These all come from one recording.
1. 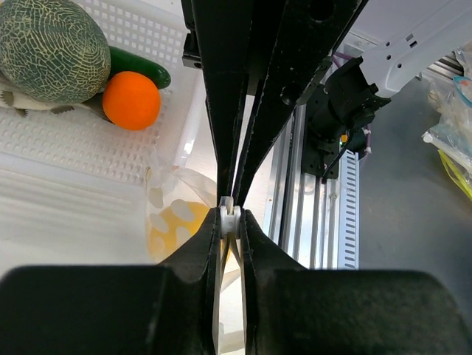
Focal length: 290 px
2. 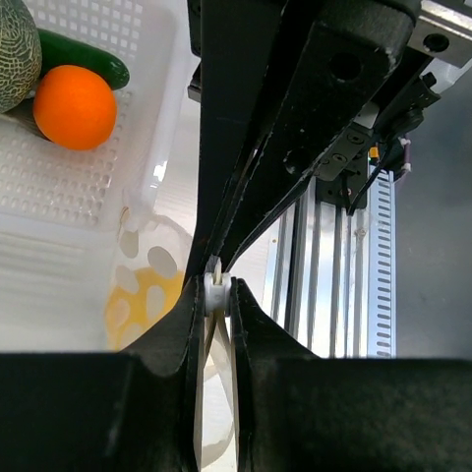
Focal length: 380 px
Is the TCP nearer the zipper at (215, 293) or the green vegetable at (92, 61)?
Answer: The zipper is the closer one.
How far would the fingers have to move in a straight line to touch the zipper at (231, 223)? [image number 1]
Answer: Looks like 0.7 inches.
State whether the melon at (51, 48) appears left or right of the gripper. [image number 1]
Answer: Hmm, left.
